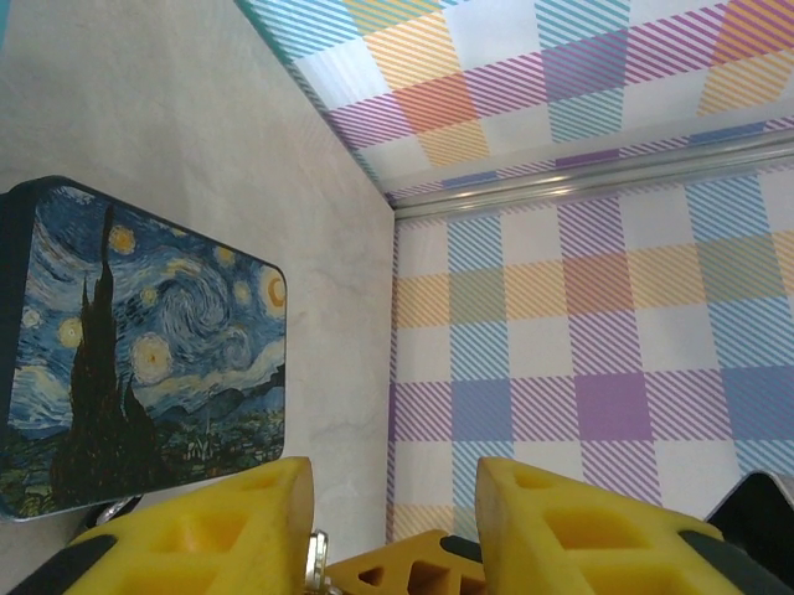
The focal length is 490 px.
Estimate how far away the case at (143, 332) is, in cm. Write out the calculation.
Physical span ≈ 12.7 cm
Endpoints: (143, 211), (143, 492)
Span in pixels = 492 - 211 = 281 px
Depth = focal length · physical span / span in pixels = 490 · 12.7 / 281 = 22.1 cm
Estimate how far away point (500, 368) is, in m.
0.72
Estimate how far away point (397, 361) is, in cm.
77.8
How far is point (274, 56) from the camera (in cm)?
49.5
